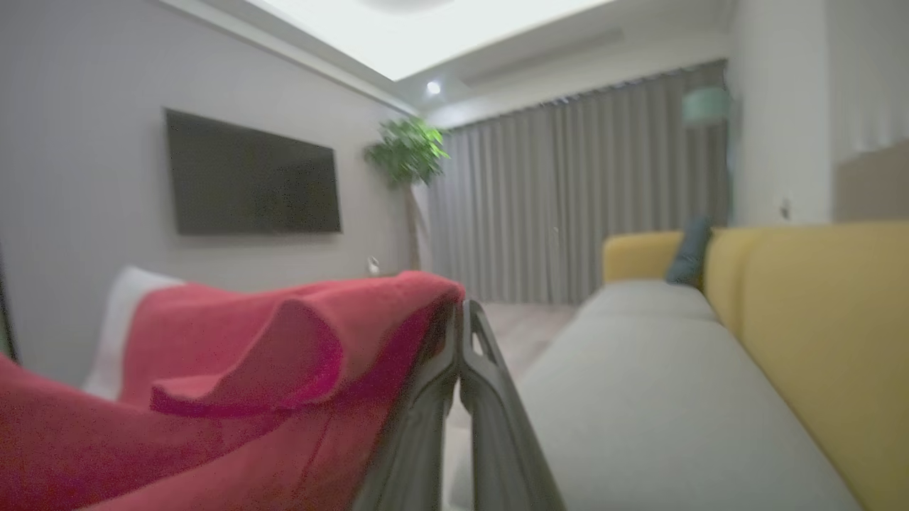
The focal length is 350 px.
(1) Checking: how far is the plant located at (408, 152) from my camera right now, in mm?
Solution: 3483 mm from the camera.
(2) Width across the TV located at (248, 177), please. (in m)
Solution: 0.760 m or so.
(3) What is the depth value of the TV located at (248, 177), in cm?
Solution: 241.4 cm or so.
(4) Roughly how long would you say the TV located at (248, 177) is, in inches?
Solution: close to 47.6 in
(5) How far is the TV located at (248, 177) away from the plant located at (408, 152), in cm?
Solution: That's roughly 155.6 cm.
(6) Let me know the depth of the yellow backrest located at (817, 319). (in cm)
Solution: It's about 63.3 cm away.
